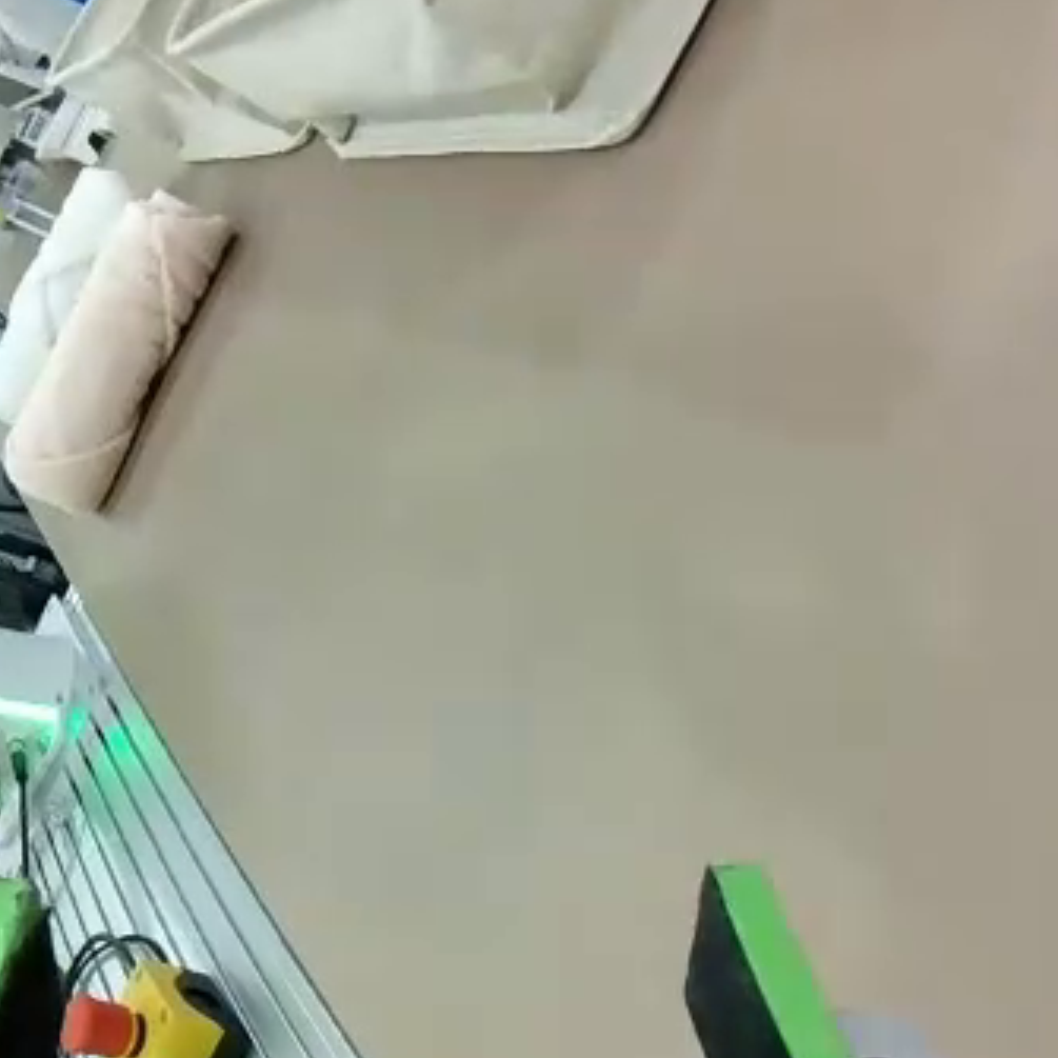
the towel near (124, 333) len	21.6 centimetres
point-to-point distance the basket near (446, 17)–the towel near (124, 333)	39.1 centimetres
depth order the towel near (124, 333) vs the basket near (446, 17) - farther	the towel
